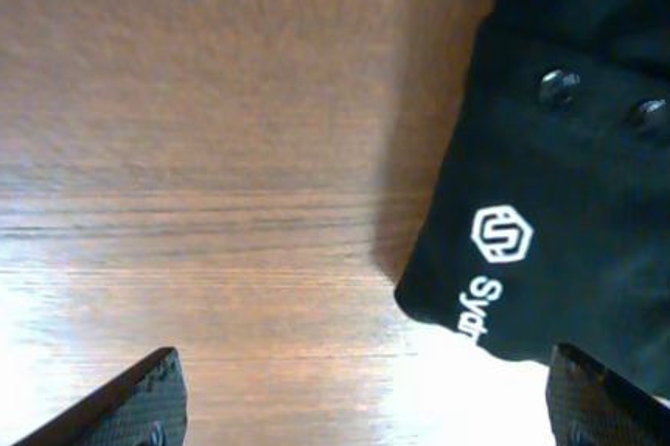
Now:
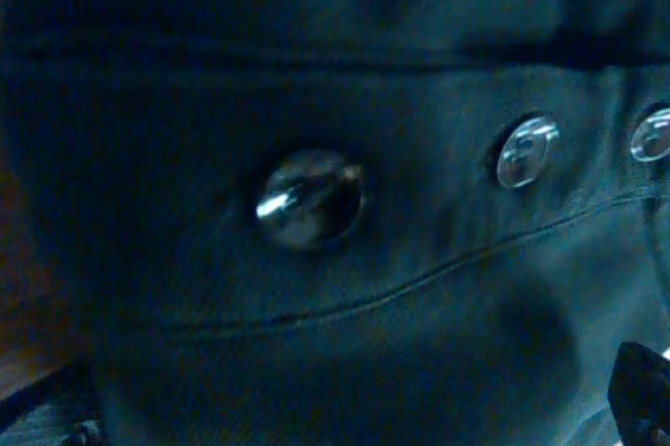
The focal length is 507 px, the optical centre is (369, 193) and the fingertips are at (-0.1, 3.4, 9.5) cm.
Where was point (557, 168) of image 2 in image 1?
[664, 131]
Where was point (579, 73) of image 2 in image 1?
out of view
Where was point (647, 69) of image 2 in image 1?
out of view
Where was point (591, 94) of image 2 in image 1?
out of view
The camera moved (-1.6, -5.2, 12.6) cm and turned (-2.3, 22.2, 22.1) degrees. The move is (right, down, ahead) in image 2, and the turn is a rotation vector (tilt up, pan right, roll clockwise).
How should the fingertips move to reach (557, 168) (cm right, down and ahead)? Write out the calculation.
In image 1: (664, 131)
Lens distortion: small
Without the rotation = (664, 131) rotated by (2.3, -22.2, -22.1) degrees = (404, 59)
Disparity in x = 404 - 557 = -153 px
Pixels from centre = 404 - 369 = 35 px
Depth = (focal length * move right - pixels from centre * move ahead) / disparity = (507 * (-1.6) - 35 * 12.6) / (-153) = (-811.2 - 441) / (-153) = -1252.2 / (-153) = 8.2 cm
Right of the camera = (x - centre x) * depth / focal length = (557 - 369) * 8.2 / 507 = 3.0 cm
Down from the camera = (y - centre y) * depth / focal length = (168 - 193) * 8.2 / 507 = -0.4 cm
From the fingertips = (right, down, depth) - fingertips = (3.0, -0.4, 8.2) - (-0.1, 3.4, 9.5) = (3.1, -3.8, -1.3) cm
Is that point where the fingertips would close? no
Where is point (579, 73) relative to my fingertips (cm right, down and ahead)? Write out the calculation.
In image 1: out of view, so can't triangulate
Estimated depth ≈ 7.8 cm
Right of the camera = (x - centre x) * depth / focal length = (579 - 369) * 7.8 / 507 = 3.2 cm
Down from the camera = (y - centre y) * depth / focal length = (73 - 193) * 7.8 / 507 = -1.8 cm
From the fingertips = (right, down, depth) - fingertips = (3.2, -1.8, 7.8) - (-0.1, 3.4, 9.5) = (3.3, -5.2, -1.7) cm
Is that point where the fingertips would close? no
